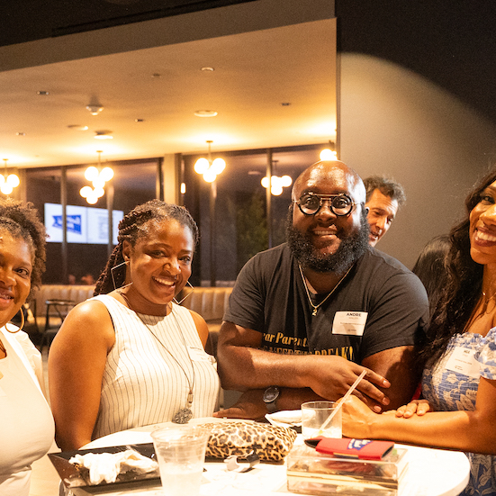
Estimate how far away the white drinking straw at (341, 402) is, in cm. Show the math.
Opposite edges: (365, 369), (334, 437)
True size ≈ 17.4 cm
Size in pixels = √((365 - 334)² + (437 - 369)²) = 75 px
Focal length ≈ 680 px
Depth = focal length · true size / size in pixels = 680 · 17.4 / 75 = 157.8 cm
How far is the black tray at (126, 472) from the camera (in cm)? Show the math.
Opposite edges: (54, 468), (155, 456)
True size ≈ 19.0 cm
Size in pixels = √((155 - 54)² + (468 - 456)²) = 102 px
Depth = focal length · true size / size in pixels = 680 · 19.0 / 102 = 126.7 cm
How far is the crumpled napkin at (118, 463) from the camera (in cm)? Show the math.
Opposite edges: (69, 461), (158, 468)
True size ≈ 16.7 cm
Size in pixels = √((158 - 69)² + (468 - 461)²) = 89 px
Depth = focal length · true size / size in pixels = 680 · 16.7 / 89 = 127.6 cm
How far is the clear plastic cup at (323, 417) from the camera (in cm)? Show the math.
Opposite edges: (301, 419), (341, 419)
True size ≈ 9.5 cm
Size in pixels = 341 - 301 = 40 px
Depth = focal length · true size / size in pixels = 680 · 9.5 / 40 = 161.5 cm
